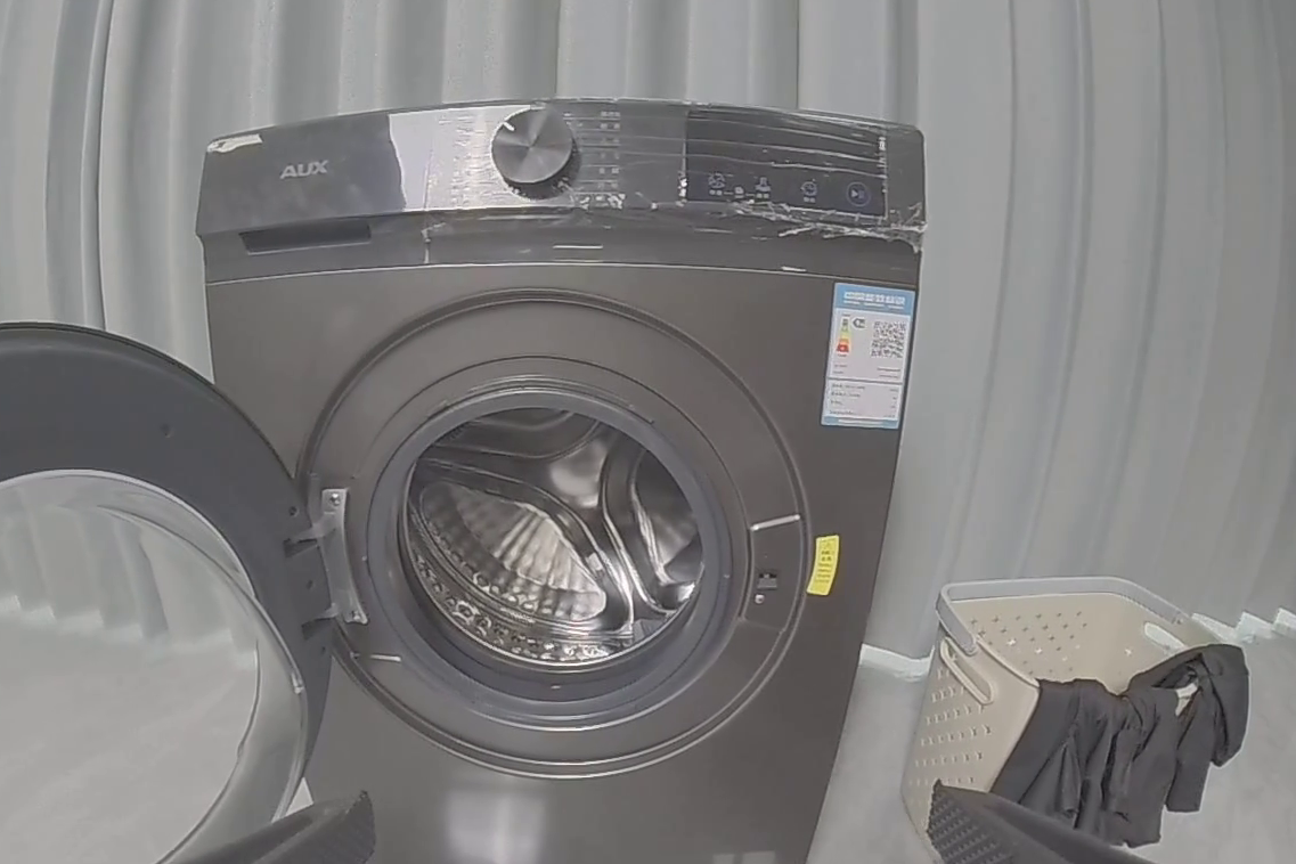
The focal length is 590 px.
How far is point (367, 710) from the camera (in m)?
0.555
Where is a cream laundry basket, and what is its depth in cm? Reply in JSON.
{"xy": [1016, 634], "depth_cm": 77.9}
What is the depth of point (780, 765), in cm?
56.7
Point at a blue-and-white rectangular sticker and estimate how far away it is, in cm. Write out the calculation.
Position in the image: (871, 318)
Opposite edges: (862, 426), (875, 286)
Span in pixels = √((875 − 862)² + (426 − 286)²) = 141 px
Actual span ≈ 11.0 cm
Depth = focal length × actual span / span in pixels = 590 × 11.0 / 141 = 46.0 cm
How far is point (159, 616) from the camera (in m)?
1.058
